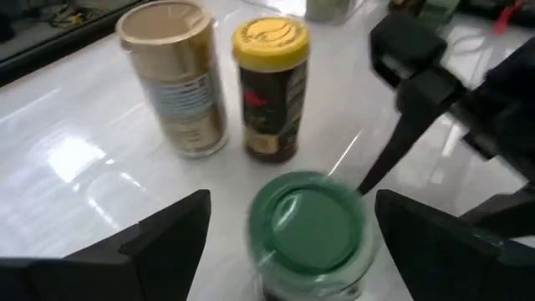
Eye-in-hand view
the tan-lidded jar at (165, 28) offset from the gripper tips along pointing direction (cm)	8.3
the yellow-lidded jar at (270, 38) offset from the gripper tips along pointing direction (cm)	7.5
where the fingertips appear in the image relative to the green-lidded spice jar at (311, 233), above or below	above
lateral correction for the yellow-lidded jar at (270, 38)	left
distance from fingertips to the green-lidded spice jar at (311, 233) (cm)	1.9
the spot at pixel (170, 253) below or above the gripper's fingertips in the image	below
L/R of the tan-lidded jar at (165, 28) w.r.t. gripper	left
